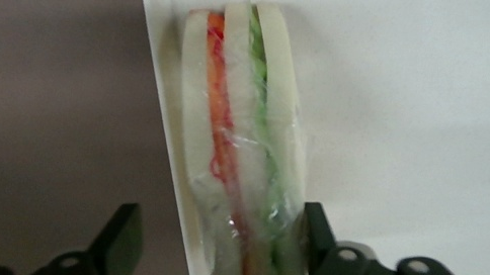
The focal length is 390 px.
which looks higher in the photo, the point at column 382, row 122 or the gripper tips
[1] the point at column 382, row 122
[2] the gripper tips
[1] the point at column 382, row 122
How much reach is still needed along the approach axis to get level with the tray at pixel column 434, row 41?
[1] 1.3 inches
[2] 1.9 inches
[2] 1.9 inches
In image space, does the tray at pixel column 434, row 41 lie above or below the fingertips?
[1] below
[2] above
[2] above
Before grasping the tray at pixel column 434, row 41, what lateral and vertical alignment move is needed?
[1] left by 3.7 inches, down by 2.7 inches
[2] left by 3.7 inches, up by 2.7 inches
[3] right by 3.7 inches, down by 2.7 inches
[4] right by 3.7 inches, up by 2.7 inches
[4] right by 3.7 inches, up by 2.7 inches
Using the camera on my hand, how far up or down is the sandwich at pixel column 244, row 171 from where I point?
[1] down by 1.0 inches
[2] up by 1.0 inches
[2] up by 1.0 inches
